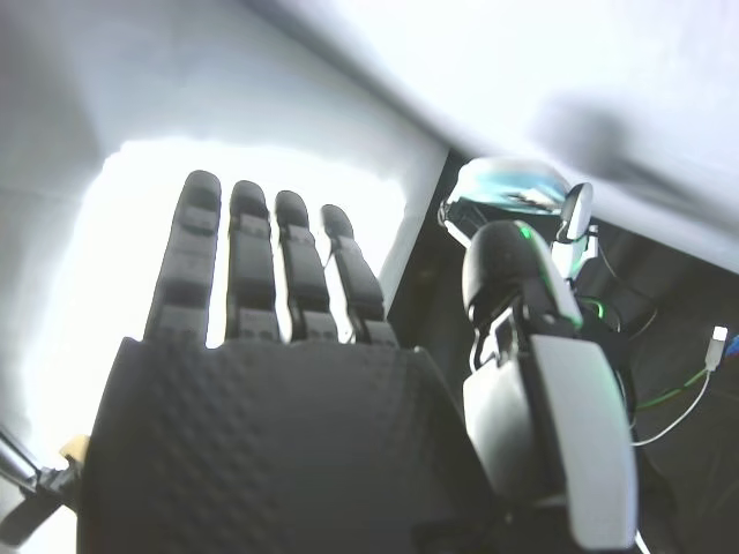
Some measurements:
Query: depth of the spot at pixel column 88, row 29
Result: 273 millimeters
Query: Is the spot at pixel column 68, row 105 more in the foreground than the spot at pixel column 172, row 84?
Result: yes
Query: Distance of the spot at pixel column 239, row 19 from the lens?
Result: 348 millimeters
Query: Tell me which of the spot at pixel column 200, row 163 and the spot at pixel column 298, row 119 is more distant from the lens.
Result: the spot at pixel column 298, row 119
